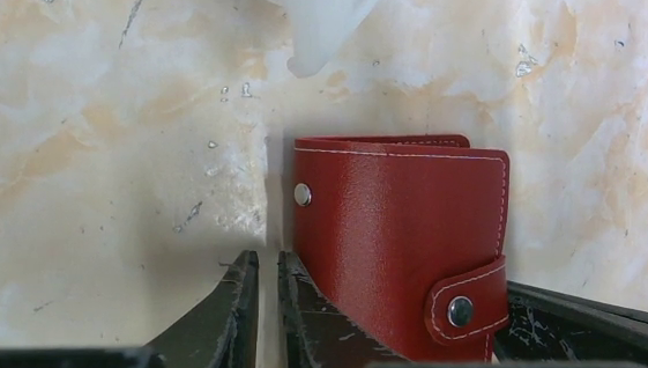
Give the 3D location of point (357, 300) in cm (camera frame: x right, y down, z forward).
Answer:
(0.9, 3.4, 14.7)

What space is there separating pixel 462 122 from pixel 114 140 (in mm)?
122

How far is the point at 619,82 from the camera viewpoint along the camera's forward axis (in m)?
0.231

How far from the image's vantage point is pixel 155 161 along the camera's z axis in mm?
135

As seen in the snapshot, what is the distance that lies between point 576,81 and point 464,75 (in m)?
0.061

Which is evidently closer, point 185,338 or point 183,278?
point 185,338

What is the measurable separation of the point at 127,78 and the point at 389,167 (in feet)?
0.253

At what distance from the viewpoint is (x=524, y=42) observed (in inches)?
7.90

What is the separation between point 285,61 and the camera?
152 mm

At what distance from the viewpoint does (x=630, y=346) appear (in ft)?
0.490

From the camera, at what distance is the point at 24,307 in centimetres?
12.1

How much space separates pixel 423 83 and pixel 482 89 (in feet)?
0.090

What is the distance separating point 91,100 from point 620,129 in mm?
219

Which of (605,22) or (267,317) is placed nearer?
(267,317)

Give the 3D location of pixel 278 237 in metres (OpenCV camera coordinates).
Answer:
(-0.015, 0.017, 0.156)

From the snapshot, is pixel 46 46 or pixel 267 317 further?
pixel 267 317

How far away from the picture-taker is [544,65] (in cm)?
20.7

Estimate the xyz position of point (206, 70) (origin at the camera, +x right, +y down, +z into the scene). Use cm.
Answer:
(-3.4, -3.2, 14.0)

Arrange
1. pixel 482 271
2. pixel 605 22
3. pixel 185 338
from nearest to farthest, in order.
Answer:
1. pixel 185 338
2. pixel 482 271
3. pixel 605 22

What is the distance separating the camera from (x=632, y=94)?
236mm

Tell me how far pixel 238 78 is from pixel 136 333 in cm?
7.9

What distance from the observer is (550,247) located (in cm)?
21.9

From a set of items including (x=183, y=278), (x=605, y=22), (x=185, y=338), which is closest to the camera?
(x=185, y=338)
